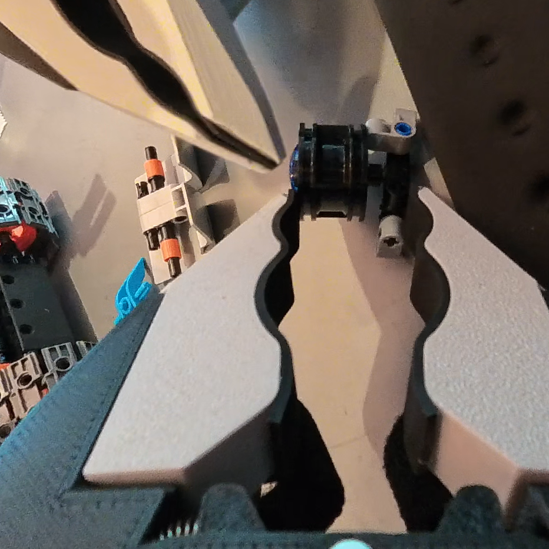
Guess how far the spot at (484, 423) is from the lens.
Options: 0.8 cm | 3.2 cm | 6.5 cm | 1.5 cm
6.5 cm

please estimate depth for the spot at (384, 358)
Options: 15.6 cm | 25.4 cm
15.6 cm

How far back from the lens is the spot at (42, 323)?
Options: 221.4 cm | 108.3 cm | 25.9 cm | 53.0 cm
25.9 cm

Figure out whether the spot at (380, 331) or the spot at (150, 26) is nearer the camera.
Options: the spot at (380, 331) | the spot at (150, 26)
the spot at (150, 26)

